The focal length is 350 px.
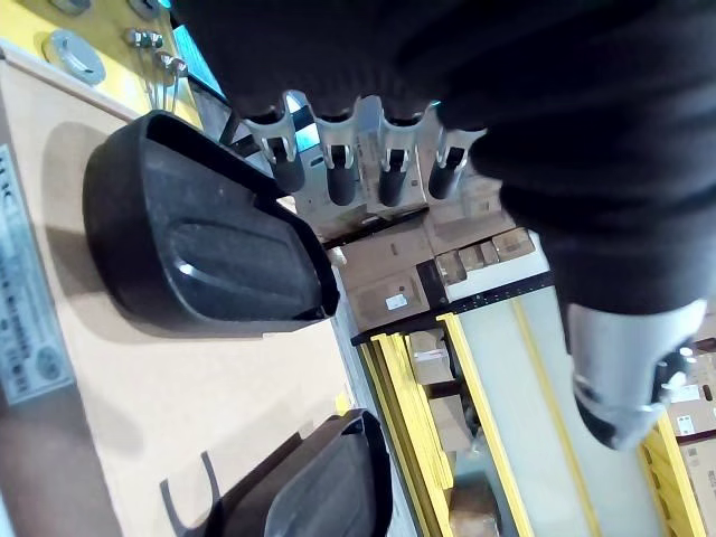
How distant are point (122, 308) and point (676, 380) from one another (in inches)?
9.83

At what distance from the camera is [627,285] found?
0.247 feet

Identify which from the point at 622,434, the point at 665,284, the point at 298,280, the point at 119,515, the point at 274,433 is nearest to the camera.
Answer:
the point at 665,284

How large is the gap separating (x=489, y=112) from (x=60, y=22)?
0.746m

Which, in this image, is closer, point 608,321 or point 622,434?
point 608,321

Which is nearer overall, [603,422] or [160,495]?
[603,422]

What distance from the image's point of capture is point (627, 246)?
77 millimetres

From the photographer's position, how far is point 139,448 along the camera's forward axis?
19.0 centimetres

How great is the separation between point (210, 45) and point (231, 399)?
0.835ft

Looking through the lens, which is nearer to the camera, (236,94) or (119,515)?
(236,94)

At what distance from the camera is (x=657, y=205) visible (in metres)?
0.064

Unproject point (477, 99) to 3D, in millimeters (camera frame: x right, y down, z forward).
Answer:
(21, -36, 66)

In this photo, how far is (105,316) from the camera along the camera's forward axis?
0.633 feet

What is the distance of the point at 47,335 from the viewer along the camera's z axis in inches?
6.73

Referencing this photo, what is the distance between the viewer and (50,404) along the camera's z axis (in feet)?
0.566

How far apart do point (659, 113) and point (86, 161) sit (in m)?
0.262

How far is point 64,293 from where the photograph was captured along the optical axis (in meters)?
0.175

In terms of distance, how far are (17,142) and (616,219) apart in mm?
255

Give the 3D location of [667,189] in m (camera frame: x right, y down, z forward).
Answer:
(0.052, -0.017, 0.060)

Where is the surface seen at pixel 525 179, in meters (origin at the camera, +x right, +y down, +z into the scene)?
(0.040, -0.028, 0.088)

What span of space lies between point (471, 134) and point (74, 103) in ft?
0.766

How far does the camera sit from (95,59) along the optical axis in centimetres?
55.1

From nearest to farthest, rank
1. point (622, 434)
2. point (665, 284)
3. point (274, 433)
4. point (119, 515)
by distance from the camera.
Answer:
point (665, 284)
point (622, 434)
point (119, 515)
point (274, 433)
